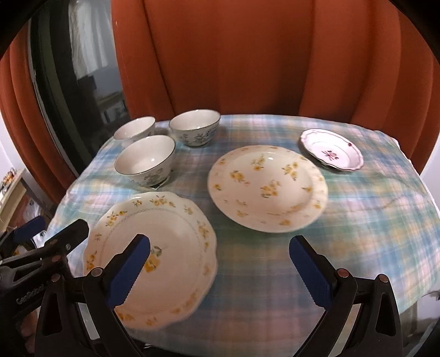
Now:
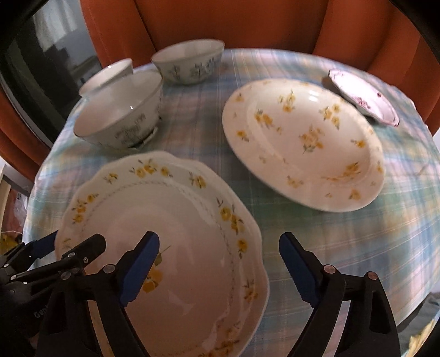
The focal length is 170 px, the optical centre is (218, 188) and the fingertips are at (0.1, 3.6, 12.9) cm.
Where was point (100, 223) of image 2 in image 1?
[125, 229]
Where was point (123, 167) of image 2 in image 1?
[146, 198]
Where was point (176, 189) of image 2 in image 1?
[176, 214]
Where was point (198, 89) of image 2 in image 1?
[200, 150]
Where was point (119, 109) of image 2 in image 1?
[145, 159]
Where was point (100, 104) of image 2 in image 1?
[133, 154]
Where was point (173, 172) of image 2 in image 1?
[176, 204]
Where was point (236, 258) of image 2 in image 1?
[203, 252]
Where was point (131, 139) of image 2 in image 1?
[152, 182]
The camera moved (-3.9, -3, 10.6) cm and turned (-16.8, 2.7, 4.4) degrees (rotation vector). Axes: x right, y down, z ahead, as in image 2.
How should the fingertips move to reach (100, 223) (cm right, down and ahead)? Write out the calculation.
Match in image 1: (125, 229)
Lens distortion: too large to triangulate
Estimated depth ~ 14.8 cm
Right of the camera ~ -12.7 cm
Down from the camera ~ 3.8 cm
Offset = (right, down, depth) - fingertips = (-12.7, 3.8, 14.8) - (0.1, 3.6, 12.9) = (-12.8, 0.2, 1.9) cm
Between the fingers? no
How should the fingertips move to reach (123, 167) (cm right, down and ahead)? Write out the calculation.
Match in image 1: (146, 198)
Lens distortion: too large to triangulate
Estimated depth ~ 15.2 cm
Right of the camera ~ -9.6 cm
Down from the camera ~ -2.1 cm
Offset = (right, down, depth) - fingertips = (-9.6, -2.1, 15.2) - (0.1, 3.6, 12.9) = (-9.7, -5.7, 2.3) cm
Between the fingers? no
